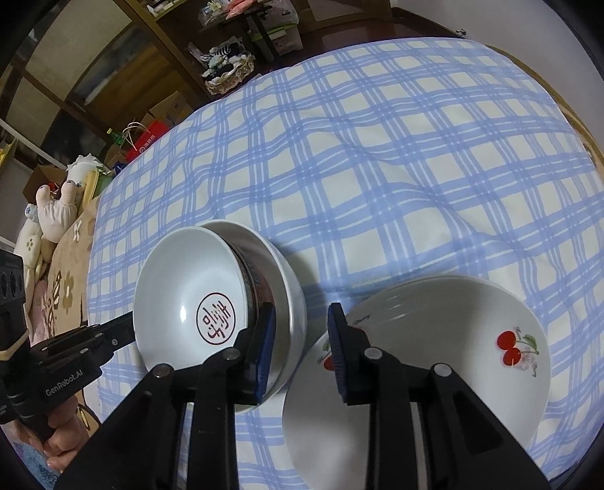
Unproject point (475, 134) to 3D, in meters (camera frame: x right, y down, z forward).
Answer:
(0.167, -0.111, 0.156)

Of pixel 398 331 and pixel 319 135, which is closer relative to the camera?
pixel 398 331

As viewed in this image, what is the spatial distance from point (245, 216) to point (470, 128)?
239 mm

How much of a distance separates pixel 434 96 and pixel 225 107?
28.2cm

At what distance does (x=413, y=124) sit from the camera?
7.20 inches

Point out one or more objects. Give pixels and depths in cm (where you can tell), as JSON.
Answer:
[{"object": "tablecloth", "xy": [377, 169], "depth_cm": 17.1}, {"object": "soft toy", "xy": [56, 210]}]

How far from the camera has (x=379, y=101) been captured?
8.03 inches

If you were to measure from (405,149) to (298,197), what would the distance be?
0.107 m

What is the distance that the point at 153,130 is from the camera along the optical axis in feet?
2.395

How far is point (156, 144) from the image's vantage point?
33.5 cm

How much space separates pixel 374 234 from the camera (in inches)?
6.43

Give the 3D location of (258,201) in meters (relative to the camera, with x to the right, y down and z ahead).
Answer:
(-0.040, -0.045, 0.210)

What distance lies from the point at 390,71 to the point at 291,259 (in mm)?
260

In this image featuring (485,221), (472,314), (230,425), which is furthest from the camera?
(485,221)

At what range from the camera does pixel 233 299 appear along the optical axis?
0.163m

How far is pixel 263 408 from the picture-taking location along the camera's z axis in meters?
0.158

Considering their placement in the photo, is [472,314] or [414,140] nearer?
[472,314]

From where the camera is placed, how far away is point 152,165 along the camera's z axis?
323mm
